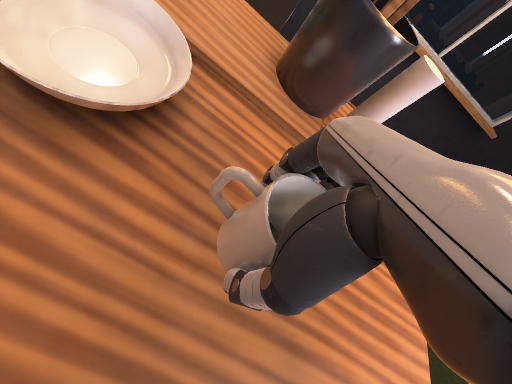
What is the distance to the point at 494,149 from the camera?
2.448m

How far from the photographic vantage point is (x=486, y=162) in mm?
2574

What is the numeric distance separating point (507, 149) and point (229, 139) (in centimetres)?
328.2

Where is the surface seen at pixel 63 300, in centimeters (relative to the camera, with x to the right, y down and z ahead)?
(-18.1, 10.2, 22.4)

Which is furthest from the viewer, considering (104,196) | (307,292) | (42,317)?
(104,196)

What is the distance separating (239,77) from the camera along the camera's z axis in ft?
1.510

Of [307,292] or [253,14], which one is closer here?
[307,292]

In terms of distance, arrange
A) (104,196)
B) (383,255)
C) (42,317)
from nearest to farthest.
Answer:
(383,255)
(42,317)
(104,196)

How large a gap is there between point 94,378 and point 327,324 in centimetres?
30.3

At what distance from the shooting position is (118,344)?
23.2cm

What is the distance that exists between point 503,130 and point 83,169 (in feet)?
10.892

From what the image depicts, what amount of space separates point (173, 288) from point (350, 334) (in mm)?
298

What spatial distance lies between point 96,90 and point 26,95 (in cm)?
7.0

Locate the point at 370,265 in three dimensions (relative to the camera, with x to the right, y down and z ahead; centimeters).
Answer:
(4.8, 3.1, 10.0)

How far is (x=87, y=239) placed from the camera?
0.826 ft

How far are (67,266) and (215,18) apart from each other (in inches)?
20.28

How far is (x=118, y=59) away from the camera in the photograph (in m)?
0.350

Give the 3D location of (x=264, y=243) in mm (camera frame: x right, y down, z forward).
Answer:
(6, 37, 173)

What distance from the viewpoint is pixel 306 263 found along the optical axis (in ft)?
0.357

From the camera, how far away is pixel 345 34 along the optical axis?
0.402 metres

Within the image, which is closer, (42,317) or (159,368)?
(42,317)

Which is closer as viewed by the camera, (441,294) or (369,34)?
(441,294)

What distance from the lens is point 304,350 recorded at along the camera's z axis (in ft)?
1.095
